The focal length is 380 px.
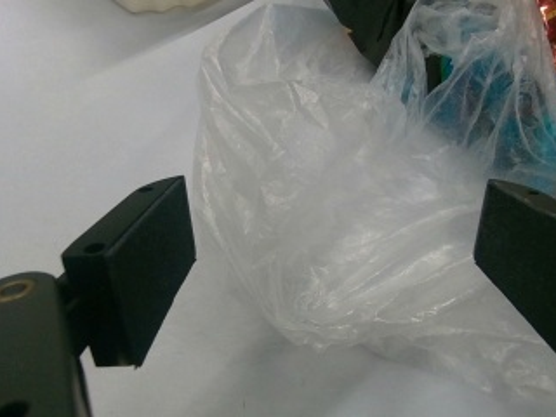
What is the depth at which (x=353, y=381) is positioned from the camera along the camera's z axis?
0.462 ft

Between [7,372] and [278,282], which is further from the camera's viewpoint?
[278,282]

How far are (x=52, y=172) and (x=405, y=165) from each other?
0.598 feet

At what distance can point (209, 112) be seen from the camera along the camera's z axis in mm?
216

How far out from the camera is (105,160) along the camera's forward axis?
21.1 centimetres

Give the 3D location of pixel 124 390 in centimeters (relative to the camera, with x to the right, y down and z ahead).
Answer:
(-5.8, 6.9, 14.7)

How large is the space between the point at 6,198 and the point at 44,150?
0.03 metres

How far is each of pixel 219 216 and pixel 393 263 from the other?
7.9cm

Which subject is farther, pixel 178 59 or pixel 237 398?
pixel 178 59

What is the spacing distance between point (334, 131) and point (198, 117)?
8.4 cm

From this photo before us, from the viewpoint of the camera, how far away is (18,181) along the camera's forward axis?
0.21m

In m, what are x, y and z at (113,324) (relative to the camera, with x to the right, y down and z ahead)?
(-0.031, 0.022, 0.073)

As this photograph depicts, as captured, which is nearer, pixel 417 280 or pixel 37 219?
pixel 417 280

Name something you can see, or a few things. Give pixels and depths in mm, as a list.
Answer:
- plastic bag (350,226): 161 mm

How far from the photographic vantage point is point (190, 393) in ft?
0.47

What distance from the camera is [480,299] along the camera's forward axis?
0.456 ft

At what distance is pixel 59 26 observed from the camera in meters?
0.28

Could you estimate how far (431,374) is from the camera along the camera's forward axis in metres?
0.14
